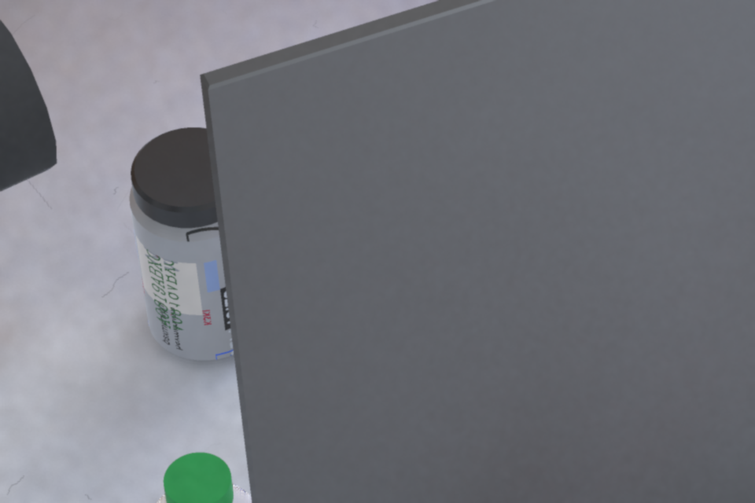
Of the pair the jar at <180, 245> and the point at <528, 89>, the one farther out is the jar at <180, 245>.
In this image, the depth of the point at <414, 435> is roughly 41.9 inches.
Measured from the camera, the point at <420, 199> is 38.0 inches away.
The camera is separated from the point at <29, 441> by 53.0 inches.
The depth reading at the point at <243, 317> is 38.3 inches.
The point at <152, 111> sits 59.0 inches from the camera.
